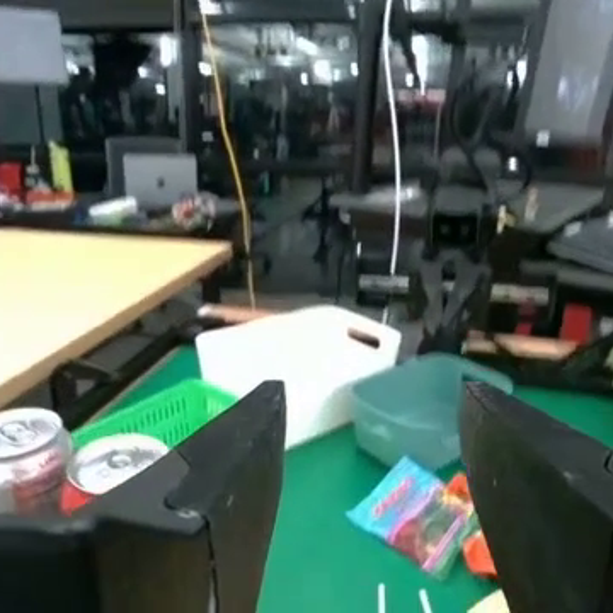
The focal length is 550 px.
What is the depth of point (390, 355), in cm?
61.1
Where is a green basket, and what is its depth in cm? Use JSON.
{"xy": [169, 416], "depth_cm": 52.1}
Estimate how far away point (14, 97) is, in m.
3.30
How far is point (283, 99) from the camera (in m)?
3.42
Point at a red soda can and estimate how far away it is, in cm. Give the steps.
Location: (116, 457)
Opposite edges: (61, 489), (151, 436)
Size in the image = √((151 − 61)² + (489 − 436)²) = 104 px
Real size ≈ 5.5 cm
Distance from the camera = focal length × real size ÷ size in the image = 550 × 5.5 ÷ 104 = 29.1 cm
